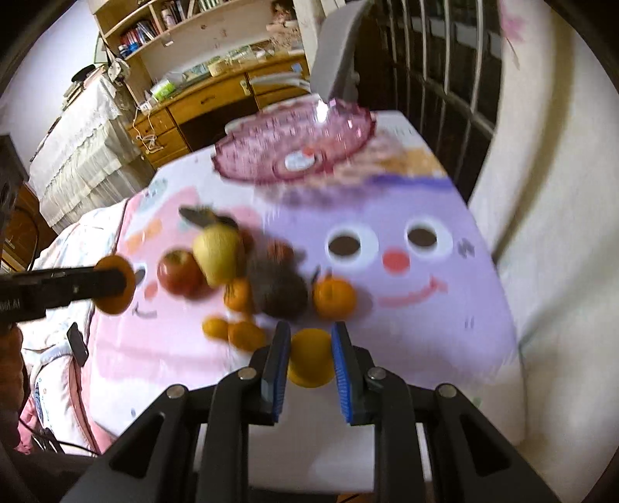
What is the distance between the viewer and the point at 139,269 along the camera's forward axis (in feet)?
1.171

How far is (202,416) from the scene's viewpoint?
0.207 feet

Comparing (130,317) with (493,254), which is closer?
(493,254)

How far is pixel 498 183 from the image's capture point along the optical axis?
0.190 m

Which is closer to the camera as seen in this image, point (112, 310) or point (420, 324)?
point (112, 310)

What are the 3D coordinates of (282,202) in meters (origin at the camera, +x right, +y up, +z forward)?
(-0.042, 0.098, 0.355)

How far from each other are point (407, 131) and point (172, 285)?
50.3cm

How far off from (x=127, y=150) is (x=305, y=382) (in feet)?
5.777

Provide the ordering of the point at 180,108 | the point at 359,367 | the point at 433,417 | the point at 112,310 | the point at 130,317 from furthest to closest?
1. the point at 180,108
2. the point at 130,317
3. the point at 112,310
4. the point at 359,367
5. the point at 433,417

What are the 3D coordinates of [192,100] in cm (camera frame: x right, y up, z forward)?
(-64.6, 90.7, 94.3)

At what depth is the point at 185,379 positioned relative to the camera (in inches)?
9.57

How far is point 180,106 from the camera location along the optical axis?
3.128 ft

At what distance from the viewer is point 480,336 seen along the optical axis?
0.203 meters

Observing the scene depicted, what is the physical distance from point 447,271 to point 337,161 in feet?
0.620

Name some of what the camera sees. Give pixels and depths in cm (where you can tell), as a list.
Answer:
- grey chair [336,53]
- small yellow-orange mandarin [311,357]: 12.0 cm

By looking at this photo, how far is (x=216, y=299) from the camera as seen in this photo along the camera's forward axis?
0.958ft

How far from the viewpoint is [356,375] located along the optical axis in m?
0.078

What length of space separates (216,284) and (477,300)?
1.005 ft
